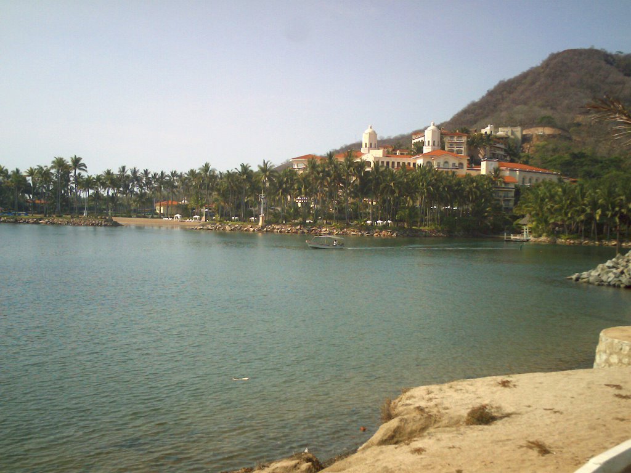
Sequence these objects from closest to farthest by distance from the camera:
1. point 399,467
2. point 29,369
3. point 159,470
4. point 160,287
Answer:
point 399,467
point 159,470
point 29,369
point 160,287

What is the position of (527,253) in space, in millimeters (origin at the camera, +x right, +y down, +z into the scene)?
(27606, 2204, 69625)

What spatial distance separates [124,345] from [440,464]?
1422cm

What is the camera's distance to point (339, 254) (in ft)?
207

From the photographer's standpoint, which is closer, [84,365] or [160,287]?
[84,365]

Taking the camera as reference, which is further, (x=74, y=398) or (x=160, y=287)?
(x=160, y=287)

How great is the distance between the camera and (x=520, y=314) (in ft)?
89.7

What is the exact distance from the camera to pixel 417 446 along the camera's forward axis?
912 cm

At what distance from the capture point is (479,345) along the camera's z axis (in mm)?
20344

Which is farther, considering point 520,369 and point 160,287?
point 160,287

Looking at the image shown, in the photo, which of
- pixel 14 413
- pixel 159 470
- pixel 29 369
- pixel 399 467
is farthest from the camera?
pixel 29 369

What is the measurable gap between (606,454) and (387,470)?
340 cm

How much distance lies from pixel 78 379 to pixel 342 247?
57.3 meters

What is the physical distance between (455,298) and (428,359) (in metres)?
14.8

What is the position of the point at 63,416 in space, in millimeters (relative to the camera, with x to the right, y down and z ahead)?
(-6039, 4324, 12844)

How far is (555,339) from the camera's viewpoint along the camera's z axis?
2177cm

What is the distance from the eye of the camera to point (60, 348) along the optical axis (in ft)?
60.8

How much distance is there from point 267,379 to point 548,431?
28.1 feet

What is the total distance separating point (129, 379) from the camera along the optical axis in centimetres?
1566

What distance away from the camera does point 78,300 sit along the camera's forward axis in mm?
28062

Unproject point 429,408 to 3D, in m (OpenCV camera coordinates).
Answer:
(2.44, 3.68, 11.47)

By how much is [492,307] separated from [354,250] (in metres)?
39.5

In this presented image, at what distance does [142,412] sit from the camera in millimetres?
13195
